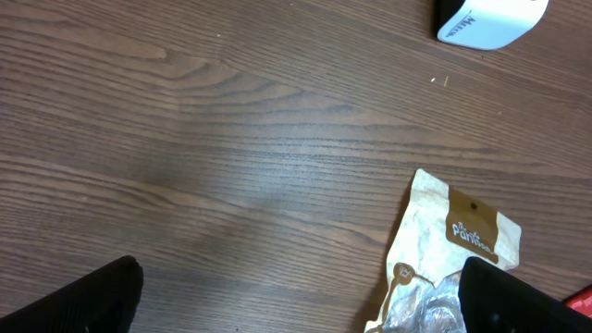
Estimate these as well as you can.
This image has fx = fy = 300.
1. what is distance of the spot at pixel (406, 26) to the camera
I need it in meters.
Around 0.331 meters.
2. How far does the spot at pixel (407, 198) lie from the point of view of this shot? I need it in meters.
I'd estimate 0.323 meters.
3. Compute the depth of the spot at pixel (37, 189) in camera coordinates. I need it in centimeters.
The depth is 24.7 centimeters.
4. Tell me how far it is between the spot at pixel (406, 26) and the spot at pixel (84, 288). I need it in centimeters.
Somewhere around 36.3 centimeters.
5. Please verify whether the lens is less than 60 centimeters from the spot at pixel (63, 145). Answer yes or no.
Yes.
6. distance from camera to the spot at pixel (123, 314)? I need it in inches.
2.4 inches from the camera.
